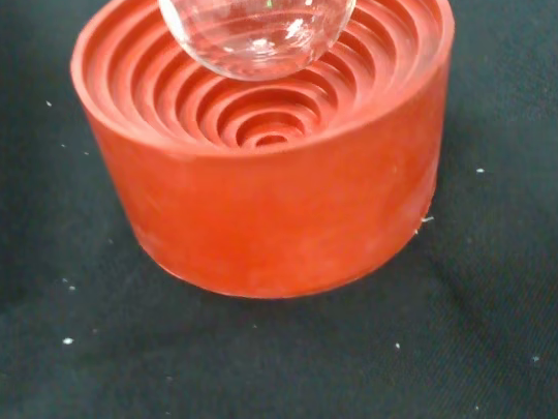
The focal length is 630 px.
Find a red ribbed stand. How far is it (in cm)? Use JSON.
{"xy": [281, 188], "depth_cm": 13.2}
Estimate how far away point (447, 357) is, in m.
0.139
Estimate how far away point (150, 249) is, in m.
0.169
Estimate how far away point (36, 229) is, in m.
0.186
